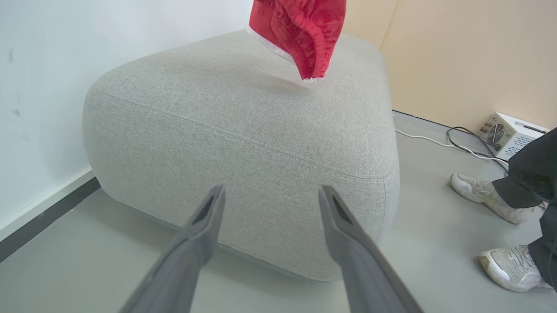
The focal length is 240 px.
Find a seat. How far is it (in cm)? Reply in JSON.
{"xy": [250, 126], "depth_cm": 33.2}
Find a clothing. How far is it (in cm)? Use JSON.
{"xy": [301, 29], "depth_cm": 32.0}
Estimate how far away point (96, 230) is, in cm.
50.2
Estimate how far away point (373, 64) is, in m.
0.65
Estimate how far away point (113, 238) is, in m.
0.50
